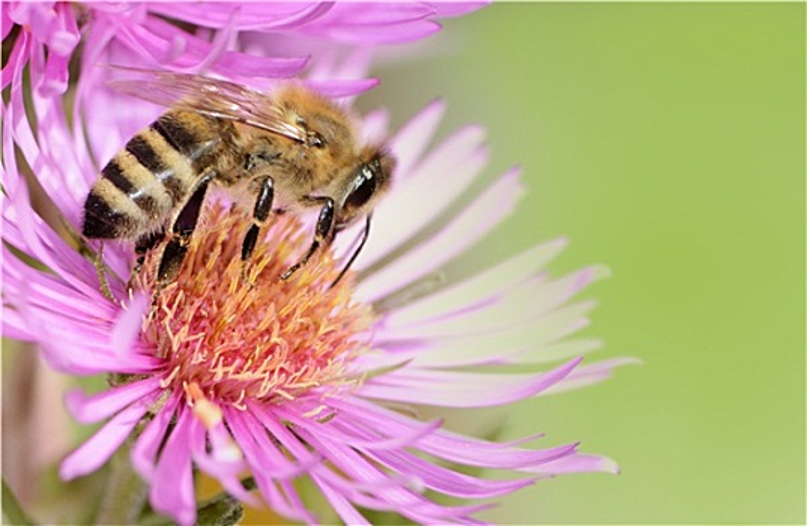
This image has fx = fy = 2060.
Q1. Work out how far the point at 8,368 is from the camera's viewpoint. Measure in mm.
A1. ~95 mm

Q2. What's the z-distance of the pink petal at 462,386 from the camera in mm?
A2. ~93 mm

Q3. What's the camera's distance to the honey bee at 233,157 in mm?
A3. ~82 mm

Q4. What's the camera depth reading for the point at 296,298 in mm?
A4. ~90 mm

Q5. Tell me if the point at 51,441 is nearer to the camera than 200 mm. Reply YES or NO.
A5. YES

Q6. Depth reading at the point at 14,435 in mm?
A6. ~94 mm

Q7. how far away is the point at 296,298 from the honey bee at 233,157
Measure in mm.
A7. ~10 mm

